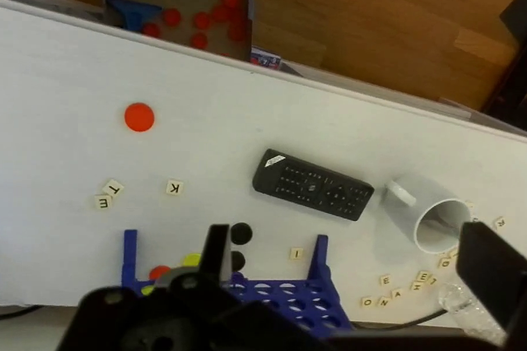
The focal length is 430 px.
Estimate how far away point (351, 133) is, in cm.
55.4
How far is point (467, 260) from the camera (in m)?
0.15
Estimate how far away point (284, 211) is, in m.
0.58
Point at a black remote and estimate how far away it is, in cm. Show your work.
Position in the image: (291, 179)
Edge pixels: (306, 205), (320, 166)
Size in pixels = √((320 - 306)² + (205 - 166)²) = 41 px
Actual size ≈ 5.5 cm
Depth = focal length × actual size / size in pixels = 430 × 5.5 / 41 = 57.7 cm
